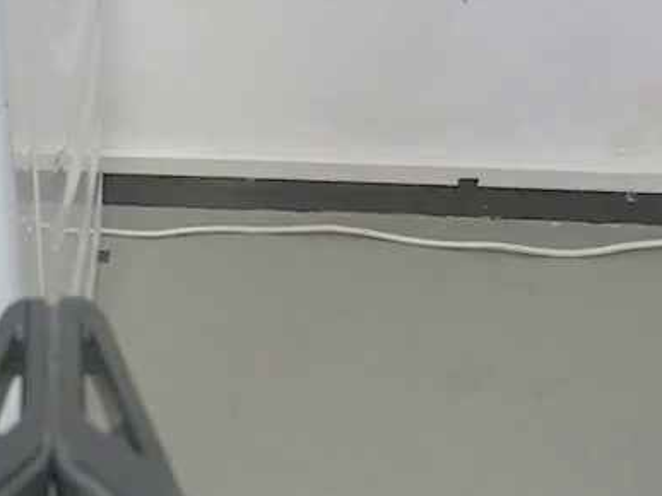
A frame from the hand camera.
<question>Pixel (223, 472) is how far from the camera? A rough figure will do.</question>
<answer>About 70 cm.</answer>
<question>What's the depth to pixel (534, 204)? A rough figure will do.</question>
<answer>About 102 cm.</answer>
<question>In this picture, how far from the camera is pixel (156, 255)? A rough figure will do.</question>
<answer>About 91 cm.</answer>
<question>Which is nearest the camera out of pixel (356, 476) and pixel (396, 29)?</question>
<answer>Pixel (356, 476).</answer>
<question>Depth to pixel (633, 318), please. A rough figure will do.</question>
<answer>About 94 cm.</answer>
